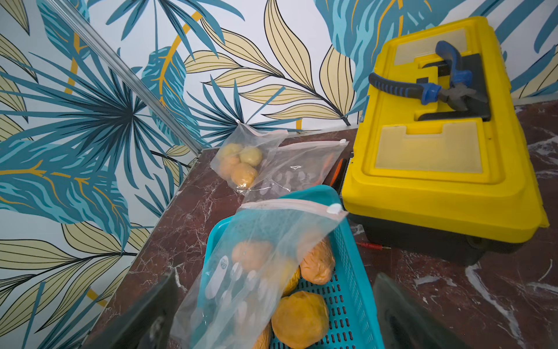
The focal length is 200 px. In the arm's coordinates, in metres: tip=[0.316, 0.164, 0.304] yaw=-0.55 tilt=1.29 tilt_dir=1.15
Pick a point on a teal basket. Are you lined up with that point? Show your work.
Teal basket: at (345, 314)
Spot straight below the gripper: (331, 329)
Offset right in the image ≈ -0.008 m (measured in the arm's xy plane; from this camera angle, the point appears right of the landing spot)
Offset up in the image ≈ 0.043 m
Image right, in the arm's axes = (cos(yaw), sin(yaw)) = (cos(-0.55), sin(-0.55)) = (0.853, -0.523)
Image up, in the arm's axes = (-sin(yaw), cos(yaw)) = (0.523, 0.853)
Move = offset right * image right + offset up * image up = -0.008 * (0.853, -0.523) + 0.043 * (0.523, 0.853) = (0.016, 0.041) m
New position = tip + move = (0.316, 0.164) + (0.016, 0.041) = (0.332, 0.205) m
Distance to move = sqrt(0.016^2 + 0.041^2) = 0.044 m
Lined up (within 0.02 m)? 0.044 >= 0.02, so no
